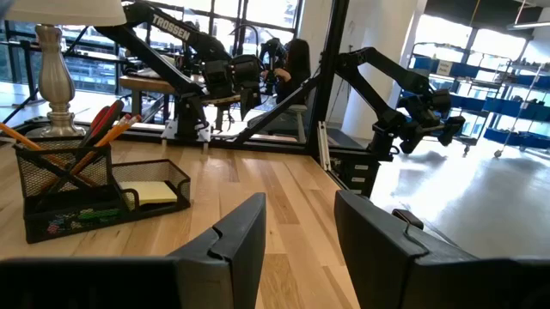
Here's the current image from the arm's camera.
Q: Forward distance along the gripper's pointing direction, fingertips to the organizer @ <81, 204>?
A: 23.6 cm ahead.
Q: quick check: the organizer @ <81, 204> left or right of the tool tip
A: Left, that's it.
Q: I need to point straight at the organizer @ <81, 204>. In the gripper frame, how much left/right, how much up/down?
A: It's 27.9 cm left and 13.6 cm down in the gripper's frame.
